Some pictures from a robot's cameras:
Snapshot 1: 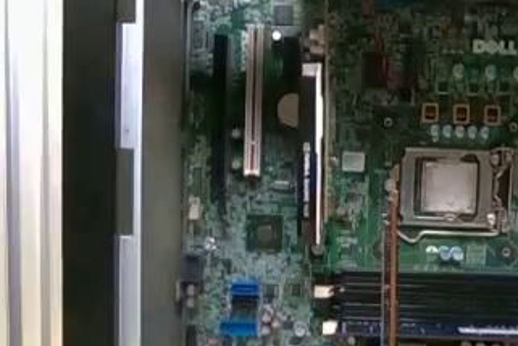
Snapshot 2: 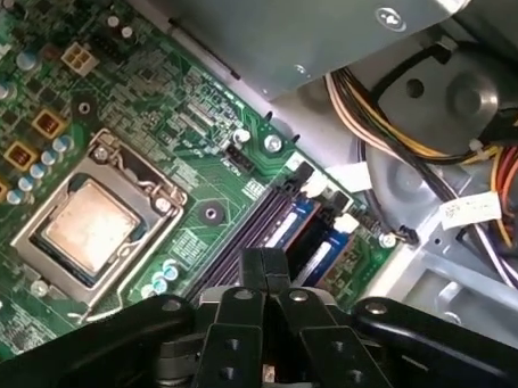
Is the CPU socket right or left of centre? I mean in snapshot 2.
Left.
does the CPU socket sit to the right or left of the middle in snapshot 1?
Right.
